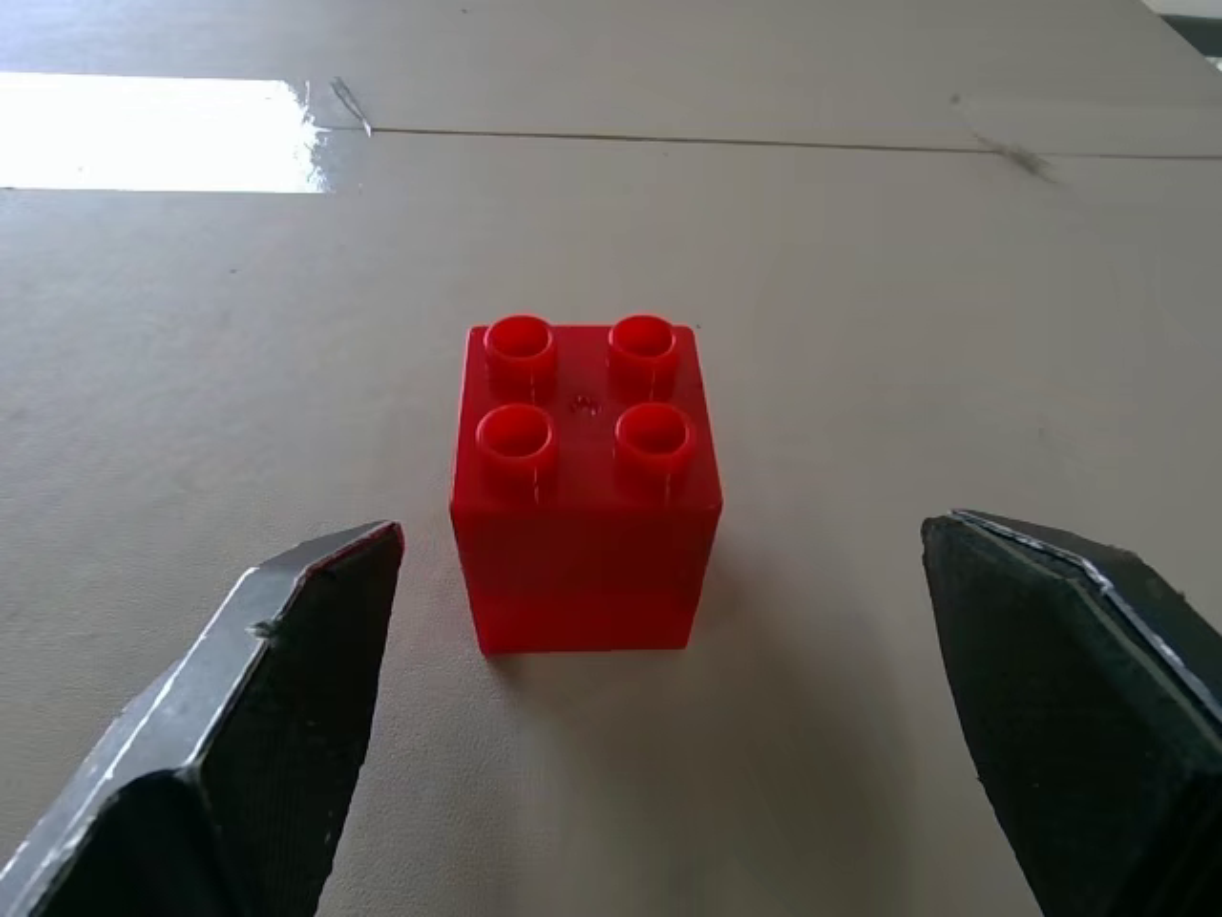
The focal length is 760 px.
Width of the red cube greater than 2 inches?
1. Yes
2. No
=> 2. No
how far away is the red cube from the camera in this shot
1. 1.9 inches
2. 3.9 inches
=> 2. 3.9 inches
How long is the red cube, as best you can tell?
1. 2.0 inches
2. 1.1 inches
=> 1. 2.0 inches
